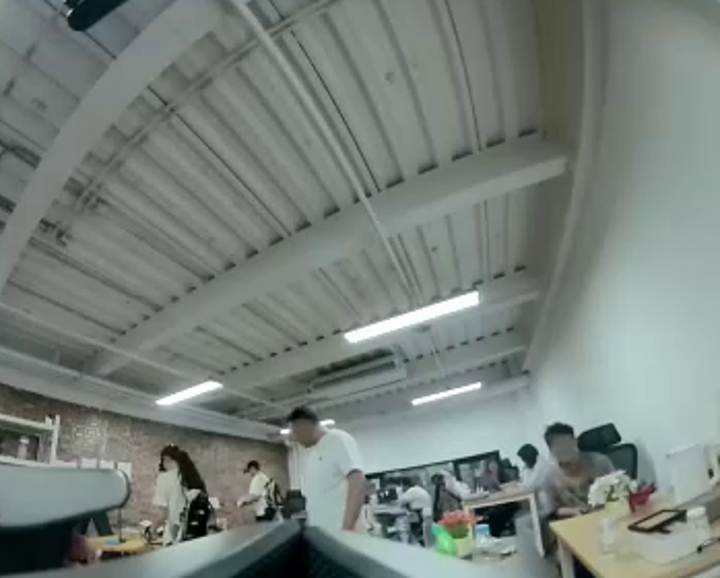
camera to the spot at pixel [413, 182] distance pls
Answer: About 2.339 m.
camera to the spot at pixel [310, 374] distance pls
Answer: About 5.002 m.
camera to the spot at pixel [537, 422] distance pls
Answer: About 4.816 m.
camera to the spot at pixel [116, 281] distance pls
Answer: About 2.494 m.
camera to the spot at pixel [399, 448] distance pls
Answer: About 5.407 m.
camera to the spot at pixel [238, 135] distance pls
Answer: About 1.866 m.
